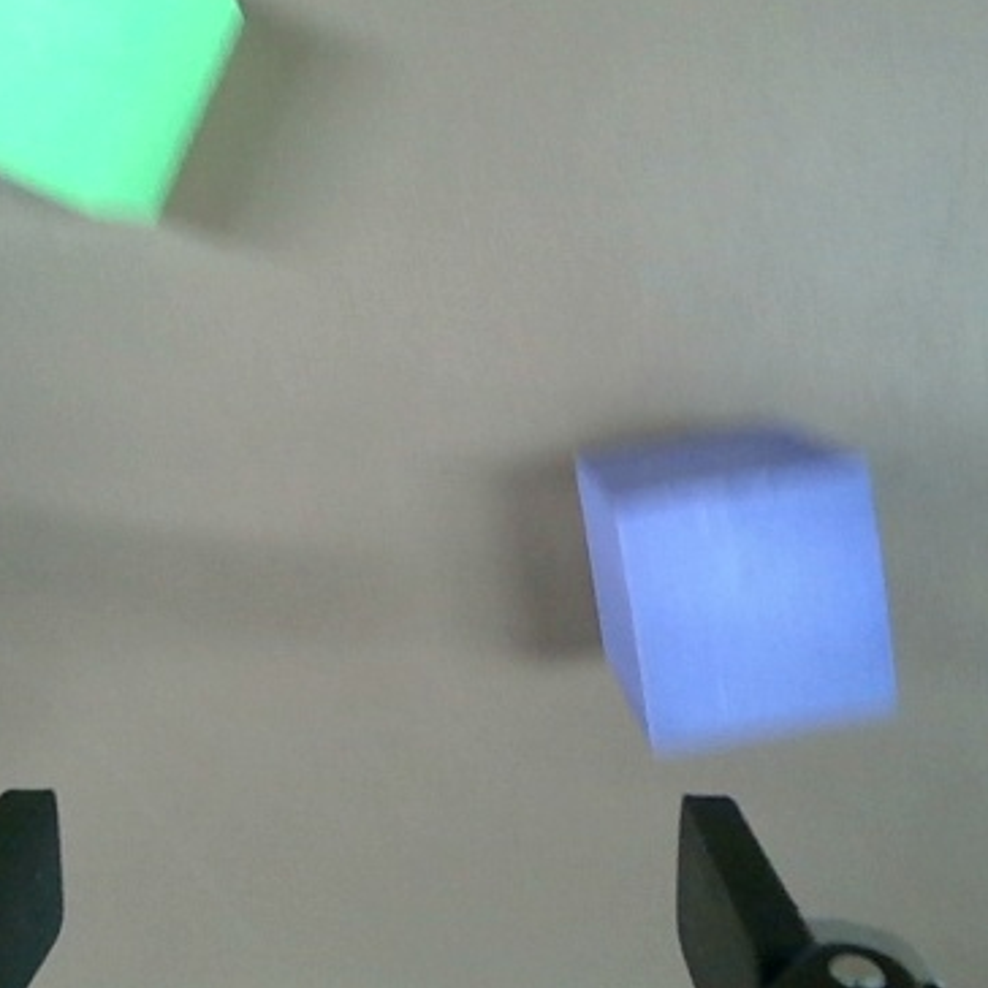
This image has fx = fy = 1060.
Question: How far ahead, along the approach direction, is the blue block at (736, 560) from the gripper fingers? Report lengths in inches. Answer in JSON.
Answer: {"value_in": 3.0}

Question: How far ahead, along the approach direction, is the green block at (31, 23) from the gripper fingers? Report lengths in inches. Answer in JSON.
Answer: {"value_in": 2.5}

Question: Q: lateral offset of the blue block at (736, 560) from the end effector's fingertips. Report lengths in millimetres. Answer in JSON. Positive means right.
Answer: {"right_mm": 78}

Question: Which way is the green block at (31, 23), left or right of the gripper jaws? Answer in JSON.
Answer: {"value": "left"}

